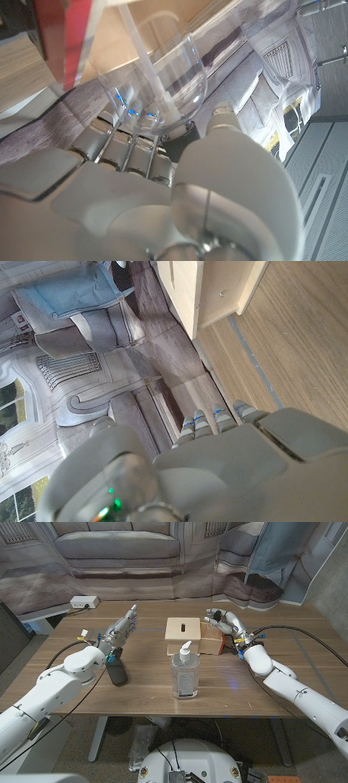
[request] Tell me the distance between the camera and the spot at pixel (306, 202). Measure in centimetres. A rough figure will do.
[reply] 140 cm.
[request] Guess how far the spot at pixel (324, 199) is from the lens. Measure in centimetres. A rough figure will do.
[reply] 136 cm.
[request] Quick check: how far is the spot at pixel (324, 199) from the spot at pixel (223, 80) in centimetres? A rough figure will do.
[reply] 139 cm.
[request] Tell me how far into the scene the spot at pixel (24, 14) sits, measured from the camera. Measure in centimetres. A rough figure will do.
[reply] 9 cm.
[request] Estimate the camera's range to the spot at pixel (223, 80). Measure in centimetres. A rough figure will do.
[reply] 63 cm.
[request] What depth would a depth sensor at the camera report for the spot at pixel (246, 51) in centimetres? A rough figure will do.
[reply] 74 cm.
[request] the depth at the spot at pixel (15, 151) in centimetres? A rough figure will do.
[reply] 31 cm.
